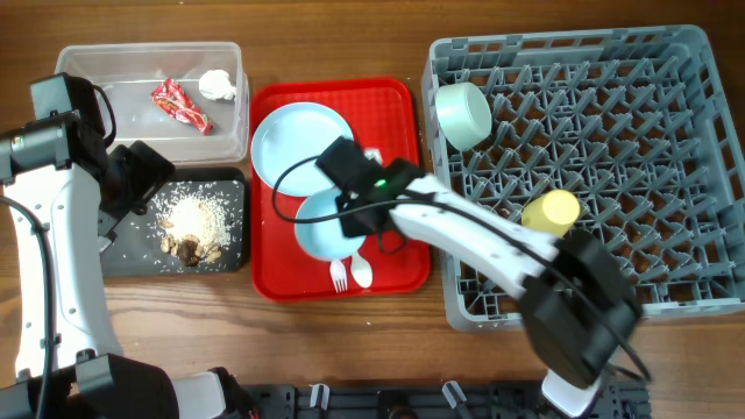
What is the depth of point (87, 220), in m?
0.472
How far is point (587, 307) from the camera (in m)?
0.480
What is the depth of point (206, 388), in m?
0.649
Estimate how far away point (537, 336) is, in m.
0.469
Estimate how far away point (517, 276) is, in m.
0.462
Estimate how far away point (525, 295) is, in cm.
44.5
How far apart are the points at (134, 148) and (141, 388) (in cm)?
36.8
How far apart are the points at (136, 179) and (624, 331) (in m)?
0.566
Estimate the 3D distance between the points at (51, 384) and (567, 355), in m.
0.418
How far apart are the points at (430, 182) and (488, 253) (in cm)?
11.7
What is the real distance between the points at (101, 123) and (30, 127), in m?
0.103
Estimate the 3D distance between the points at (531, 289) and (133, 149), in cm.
52.6
